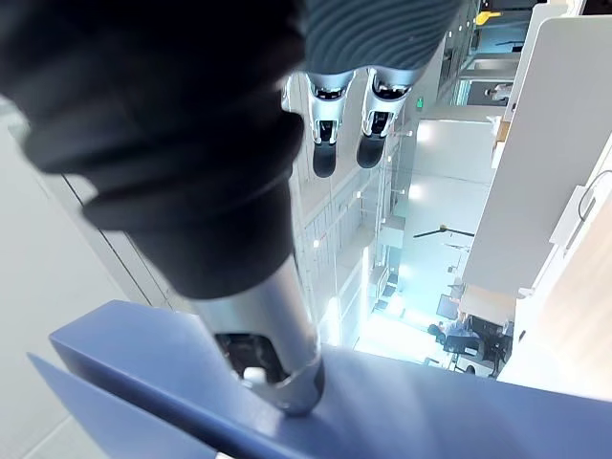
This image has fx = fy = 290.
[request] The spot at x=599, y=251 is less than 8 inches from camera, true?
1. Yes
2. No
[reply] 2. No
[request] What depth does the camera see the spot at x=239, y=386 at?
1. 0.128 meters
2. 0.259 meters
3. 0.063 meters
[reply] 1. 0.128 meters
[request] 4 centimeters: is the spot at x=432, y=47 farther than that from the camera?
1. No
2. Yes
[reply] 2. Yes
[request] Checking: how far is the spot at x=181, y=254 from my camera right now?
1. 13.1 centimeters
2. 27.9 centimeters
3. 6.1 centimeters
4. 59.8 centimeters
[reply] 3. 6.1 centimeters
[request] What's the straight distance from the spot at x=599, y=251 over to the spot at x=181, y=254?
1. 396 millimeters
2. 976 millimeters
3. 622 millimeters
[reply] 3. 622 millimeters
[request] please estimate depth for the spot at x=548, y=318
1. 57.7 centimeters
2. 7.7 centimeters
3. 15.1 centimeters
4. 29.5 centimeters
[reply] 1. 57.7 centimeters
